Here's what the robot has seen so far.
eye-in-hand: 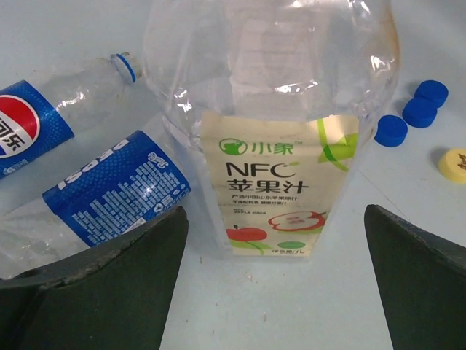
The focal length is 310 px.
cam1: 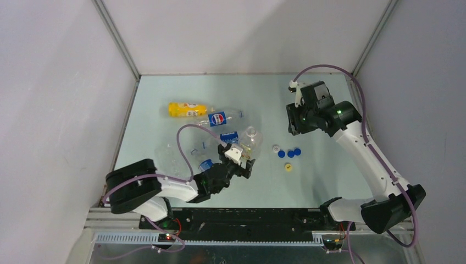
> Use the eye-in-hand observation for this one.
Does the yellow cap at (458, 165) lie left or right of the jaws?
Right
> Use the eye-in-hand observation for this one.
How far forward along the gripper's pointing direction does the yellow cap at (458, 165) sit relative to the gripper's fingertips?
9.4 cm
